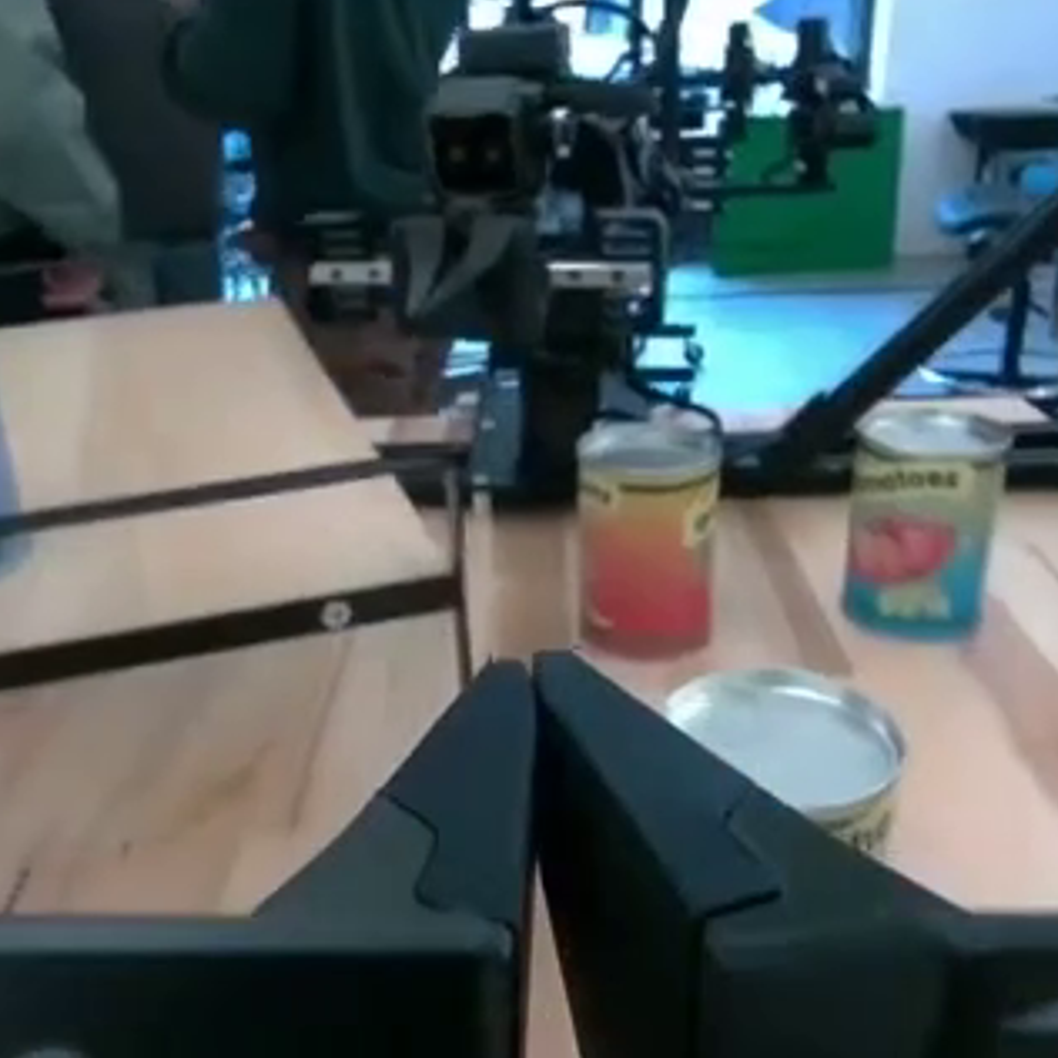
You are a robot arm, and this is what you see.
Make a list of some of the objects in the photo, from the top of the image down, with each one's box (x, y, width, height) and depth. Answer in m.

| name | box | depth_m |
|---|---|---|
| green box | [710, 107, 194, 168] | 3.797 |
| tin can | [844, 408, 167, 231] | 0.494 |
| tin can | [576, 422, 144, 234] | 0.486 |
| tin can | [666, 670, 241, 187] | 0.305 |

